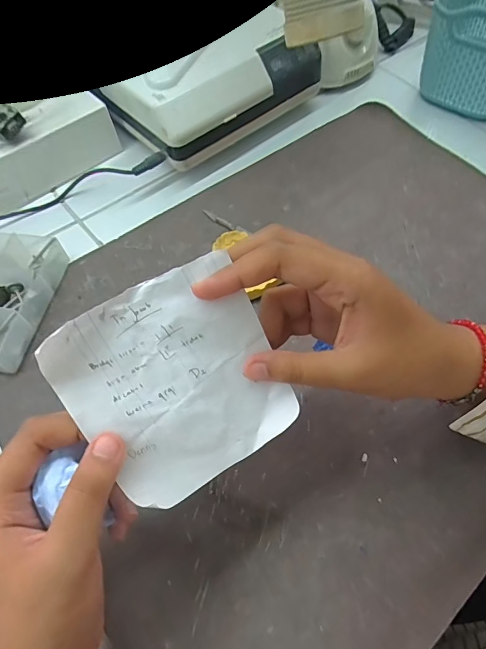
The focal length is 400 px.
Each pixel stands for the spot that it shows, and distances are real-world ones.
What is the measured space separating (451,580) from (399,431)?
0.327 feet

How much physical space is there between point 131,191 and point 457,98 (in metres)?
0.356

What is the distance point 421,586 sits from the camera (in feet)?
0.705

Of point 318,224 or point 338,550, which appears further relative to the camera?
point 318,224

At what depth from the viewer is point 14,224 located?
39.8 cm

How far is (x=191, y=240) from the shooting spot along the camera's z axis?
38.1cm

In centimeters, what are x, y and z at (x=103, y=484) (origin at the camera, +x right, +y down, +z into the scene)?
(-6.1, 7.1, 17.2)

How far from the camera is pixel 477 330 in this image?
20.8cm

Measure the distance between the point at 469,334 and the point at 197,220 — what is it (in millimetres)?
265

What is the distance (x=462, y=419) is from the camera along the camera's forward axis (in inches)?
8.28

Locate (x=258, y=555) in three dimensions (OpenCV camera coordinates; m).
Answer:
(0.010, 0.146, 0.231)

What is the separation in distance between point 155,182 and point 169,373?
27.8cm

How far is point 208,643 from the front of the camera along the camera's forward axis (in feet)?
0.680

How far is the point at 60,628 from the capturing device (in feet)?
0.509

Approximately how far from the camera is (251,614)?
0.213 meters

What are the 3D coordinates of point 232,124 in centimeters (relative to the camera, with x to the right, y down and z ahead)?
(-0.6, -18.4, 41.3)

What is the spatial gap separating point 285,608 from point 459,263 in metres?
0.307

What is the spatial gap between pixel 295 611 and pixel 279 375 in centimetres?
14.5

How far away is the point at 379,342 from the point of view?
7.35 inches

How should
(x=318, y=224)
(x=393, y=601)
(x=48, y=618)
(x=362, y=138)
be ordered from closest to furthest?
(x=48, y=618)
(x=393, y=601)
(x=318, y=224)
(x=362, y=138)

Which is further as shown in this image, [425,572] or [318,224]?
[318,224]

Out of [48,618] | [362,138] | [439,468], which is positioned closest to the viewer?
[48,618]

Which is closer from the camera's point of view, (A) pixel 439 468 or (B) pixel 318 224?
(A) pixel 439 468
